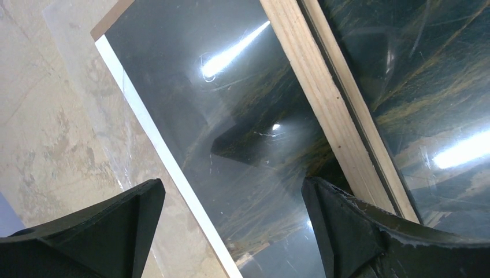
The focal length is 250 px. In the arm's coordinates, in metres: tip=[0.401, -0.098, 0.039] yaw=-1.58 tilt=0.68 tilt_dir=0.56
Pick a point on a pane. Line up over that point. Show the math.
Pane: at (415, 43)
Where the gripper would land: (250, 170)
Offset right in the image ≈ 0.083 m
Offset up in the image ≈ 0.078 m
Image right, in the arm's axes = (cos(yaw), sin(yaw)) = (cos(-1.58), sin(-1.58)) = (-0.009, -1.000)
Image up, in the arm's axes = (-sin(yaw), cos(yaw)) = (1.000, -0.009)
Move = offset right × image right + offset up × image up = 0.083 × (-0.009, -1.000) + 0.078 × (1.000, -0.009) = (0.077, -0.084) m
New position = tip + move = (0.401, -0.098) + (0.077, -0.084) = (0.478, -0.182) m
Distance to move = √(0.077² + (-0.084)²) = 0.114 m
Already lined up (within 0.02 m)? 0.114 ≥ 0.02, so no
